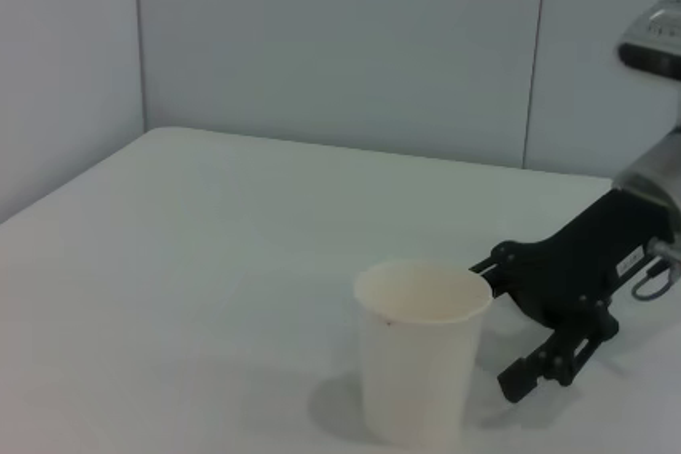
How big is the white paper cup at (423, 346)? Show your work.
Actual size ≈ 9.6 cm
Endpoints: (423, 261), (423, 446)
Size in the image = 446 - 261 = 185 px
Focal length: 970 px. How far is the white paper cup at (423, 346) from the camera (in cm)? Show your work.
Distance from the camera = focal length * actual size / size in the image = 970 * 9.6 / 185 = 50.3 cm
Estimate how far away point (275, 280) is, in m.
0.68
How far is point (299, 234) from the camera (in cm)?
75.8
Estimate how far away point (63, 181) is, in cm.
84.1
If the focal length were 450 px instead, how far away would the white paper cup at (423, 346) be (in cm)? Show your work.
Distance from the camera = focal length * actual size / size in the image = 450 * 9.6 / 185 = 23.4 cm
